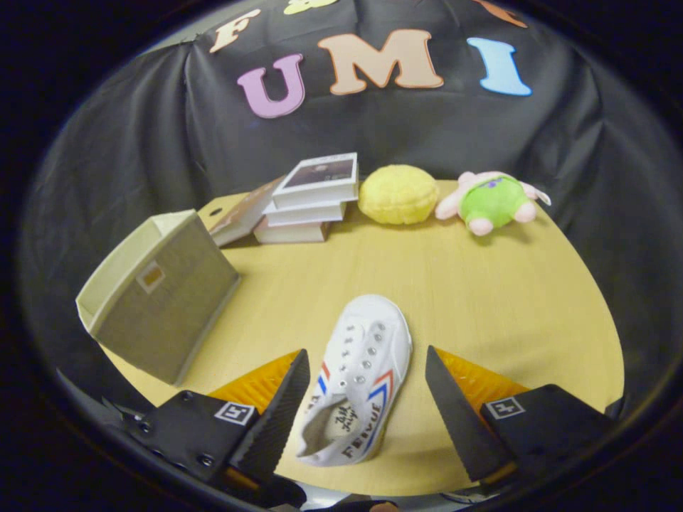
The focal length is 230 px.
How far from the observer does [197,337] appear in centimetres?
31.6

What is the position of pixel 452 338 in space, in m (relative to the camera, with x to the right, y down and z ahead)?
(0.134, 0.118, 0.248)

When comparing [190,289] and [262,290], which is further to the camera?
[262,290]

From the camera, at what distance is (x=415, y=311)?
29.4 cm

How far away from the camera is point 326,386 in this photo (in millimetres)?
193

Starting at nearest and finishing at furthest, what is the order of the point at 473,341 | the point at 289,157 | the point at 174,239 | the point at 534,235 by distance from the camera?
the point at 473,341 < the point at 174,239 < the point at 534,235 < the point at 289,157

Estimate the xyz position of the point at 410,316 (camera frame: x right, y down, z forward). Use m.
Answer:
(0.091, 0.093, 0.290)

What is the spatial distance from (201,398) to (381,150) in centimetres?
87.3

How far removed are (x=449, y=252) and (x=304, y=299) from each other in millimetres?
258

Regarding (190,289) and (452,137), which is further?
(452,137)

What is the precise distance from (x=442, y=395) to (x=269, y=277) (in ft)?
1.23

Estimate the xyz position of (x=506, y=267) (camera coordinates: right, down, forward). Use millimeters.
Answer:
(266, 19, 310)

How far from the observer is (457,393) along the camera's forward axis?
77 mm

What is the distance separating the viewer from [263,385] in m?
0.10

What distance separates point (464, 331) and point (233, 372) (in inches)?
13.02

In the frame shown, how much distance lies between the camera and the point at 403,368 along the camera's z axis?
0.681 feet

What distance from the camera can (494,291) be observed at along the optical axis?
0.930 feet

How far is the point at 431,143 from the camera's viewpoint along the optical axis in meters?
0.66

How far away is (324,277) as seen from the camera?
1.268 ft

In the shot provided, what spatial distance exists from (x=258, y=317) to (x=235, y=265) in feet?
0.60

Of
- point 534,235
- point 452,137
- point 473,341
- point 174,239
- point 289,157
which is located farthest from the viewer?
point 289,157

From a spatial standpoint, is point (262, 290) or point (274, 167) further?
point (274, 167)

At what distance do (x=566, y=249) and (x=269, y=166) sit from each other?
107.9 cm
